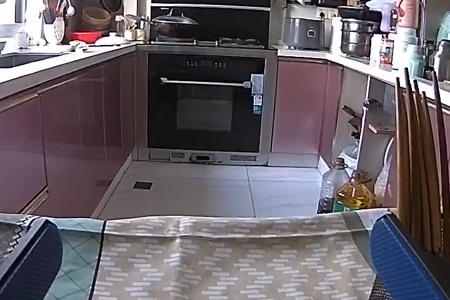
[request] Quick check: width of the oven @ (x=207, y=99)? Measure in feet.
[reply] 2.8
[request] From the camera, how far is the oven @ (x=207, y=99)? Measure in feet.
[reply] 8.1
